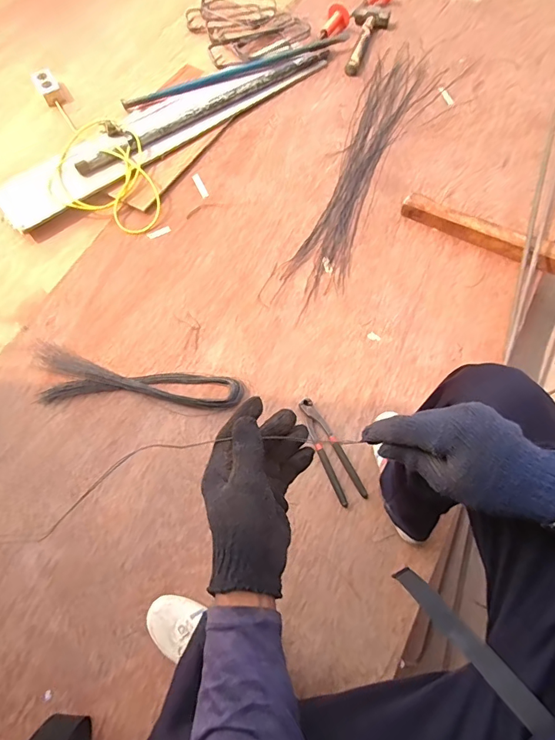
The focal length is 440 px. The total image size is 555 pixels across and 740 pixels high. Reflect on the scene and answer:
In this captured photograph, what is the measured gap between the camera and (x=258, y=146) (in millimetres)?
1270

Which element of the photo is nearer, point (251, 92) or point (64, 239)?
point (64, 239)

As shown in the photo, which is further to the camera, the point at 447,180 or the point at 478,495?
the point at 447,180

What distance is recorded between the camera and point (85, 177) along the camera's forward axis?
117.6 cm

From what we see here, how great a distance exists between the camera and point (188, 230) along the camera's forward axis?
3.712 ft

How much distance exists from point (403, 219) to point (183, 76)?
859mm

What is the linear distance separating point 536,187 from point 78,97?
139.3cm

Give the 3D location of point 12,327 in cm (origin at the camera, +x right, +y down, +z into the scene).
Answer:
(-62.6, -10.1, 102.9)

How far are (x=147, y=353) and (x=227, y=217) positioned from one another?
43.1 cm

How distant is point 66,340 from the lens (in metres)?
1.002

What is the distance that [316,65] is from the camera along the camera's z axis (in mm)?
1404

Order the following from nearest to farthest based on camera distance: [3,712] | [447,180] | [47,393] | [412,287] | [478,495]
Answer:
[478,495]
[3,712]
[47,393]
[412,287]
[447,180]

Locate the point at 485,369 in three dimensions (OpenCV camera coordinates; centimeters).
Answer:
(23.3, 0.0, 48.7)

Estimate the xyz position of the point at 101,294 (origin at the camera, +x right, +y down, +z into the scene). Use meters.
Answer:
(-0.427, -0.183, 1.056)

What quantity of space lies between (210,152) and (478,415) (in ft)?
3.822

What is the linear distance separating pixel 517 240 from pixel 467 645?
91.8cm

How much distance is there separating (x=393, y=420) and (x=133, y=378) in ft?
2.304

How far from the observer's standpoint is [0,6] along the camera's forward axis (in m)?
1.653

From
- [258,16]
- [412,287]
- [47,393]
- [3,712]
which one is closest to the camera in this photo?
[3,712]

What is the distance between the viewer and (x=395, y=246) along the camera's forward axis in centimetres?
110.4

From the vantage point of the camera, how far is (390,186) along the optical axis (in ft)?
3.884

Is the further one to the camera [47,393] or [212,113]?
[212,113]

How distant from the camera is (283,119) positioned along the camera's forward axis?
4.292ft
